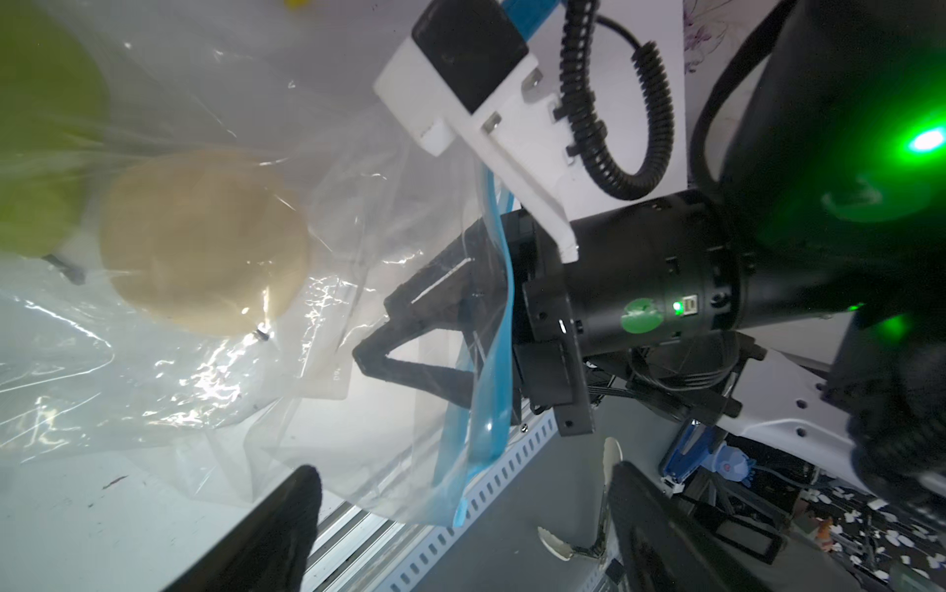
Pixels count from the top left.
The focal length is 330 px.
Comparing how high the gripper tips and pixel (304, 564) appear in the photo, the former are higher.
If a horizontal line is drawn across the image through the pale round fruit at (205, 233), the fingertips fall below it.
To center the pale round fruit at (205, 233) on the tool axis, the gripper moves 0.103 meters to the left and 0.049 meters up.
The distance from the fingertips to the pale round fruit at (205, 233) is 0.131 meters.
